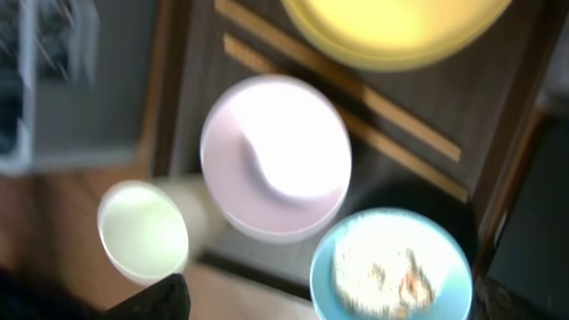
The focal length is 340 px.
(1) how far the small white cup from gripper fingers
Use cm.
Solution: It measures 20.4 centimeters.
